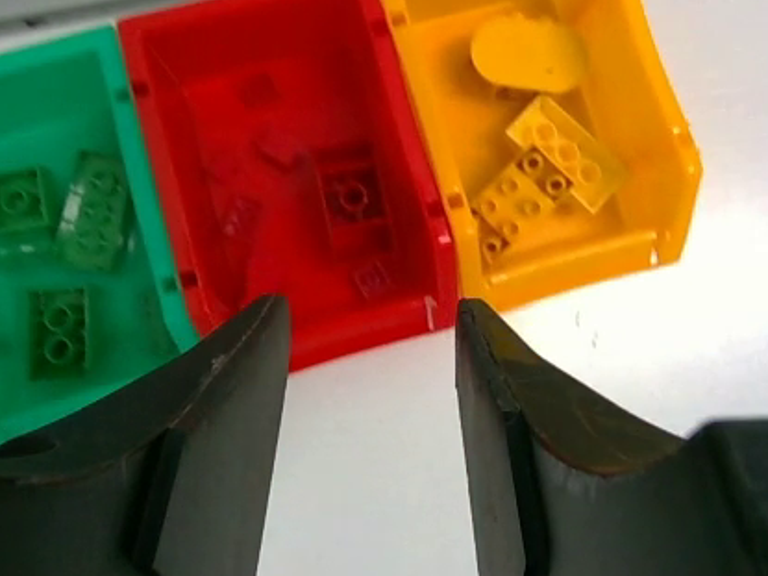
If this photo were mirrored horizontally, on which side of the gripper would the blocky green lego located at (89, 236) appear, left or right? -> right
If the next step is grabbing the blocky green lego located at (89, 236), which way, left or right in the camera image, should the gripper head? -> left
